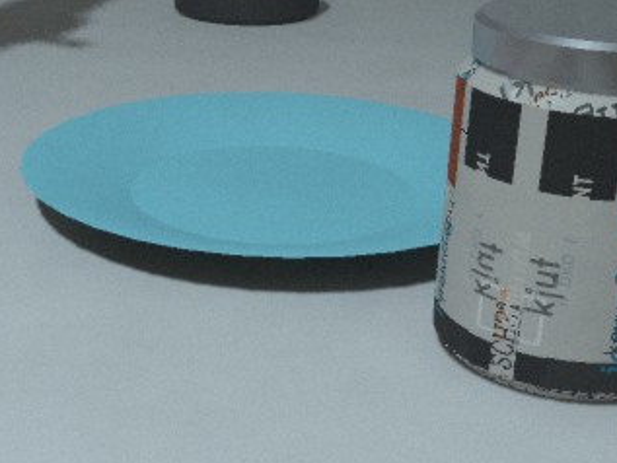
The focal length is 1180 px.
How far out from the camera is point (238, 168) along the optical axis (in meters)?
0.57

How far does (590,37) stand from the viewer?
0.35 m

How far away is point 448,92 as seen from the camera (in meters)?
0.73

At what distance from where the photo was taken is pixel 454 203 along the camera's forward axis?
1.276 feet

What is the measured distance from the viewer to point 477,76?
37.2cm

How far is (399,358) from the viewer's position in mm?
405

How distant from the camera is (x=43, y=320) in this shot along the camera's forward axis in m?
0.42

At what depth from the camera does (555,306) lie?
368 millimetres

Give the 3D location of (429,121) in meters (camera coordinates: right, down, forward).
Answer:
(0.061, -0.056, 0.610)

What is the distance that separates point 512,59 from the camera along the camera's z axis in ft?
1.17
